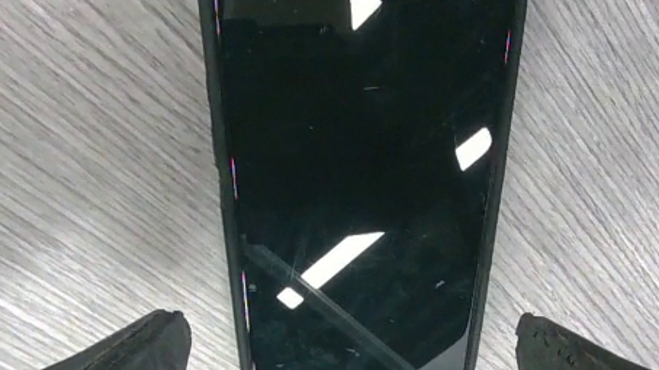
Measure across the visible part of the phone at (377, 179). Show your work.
Physical size ≈ 7.6 cm
Edges: (219, 179), (502, 179)
Size in the image = 502 - 219 = 283 px
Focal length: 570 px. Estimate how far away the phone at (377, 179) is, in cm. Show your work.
Depth = focal length · physical size / size in the image = 570 · 7.6 / 283 = 15.3 cm
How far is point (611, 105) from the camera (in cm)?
16.2
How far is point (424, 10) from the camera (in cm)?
13.2
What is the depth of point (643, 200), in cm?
17.9
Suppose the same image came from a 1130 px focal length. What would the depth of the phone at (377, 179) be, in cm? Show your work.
Depth = focal length · physical size / size in the image = 1130 · 7.6 / 283 = 30.3 cm
